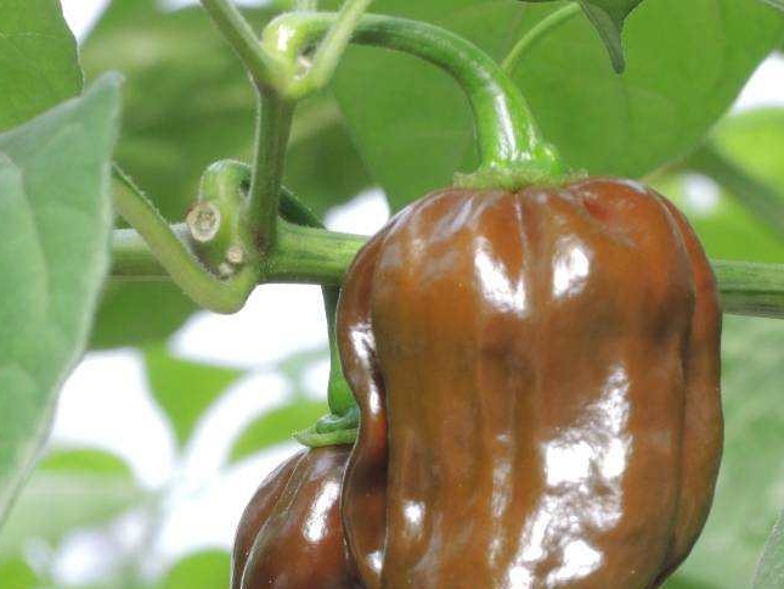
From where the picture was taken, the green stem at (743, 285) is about 31.0 centimetres away.
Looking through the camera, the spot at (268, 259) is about 30.3 centimetres away.
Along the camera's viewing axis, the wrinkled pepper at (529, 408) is 30.5 centimetres out.
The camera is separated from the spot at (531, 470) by 30.7 centimetres.
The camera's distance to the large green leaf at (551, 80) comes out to 40.1 centimetres.
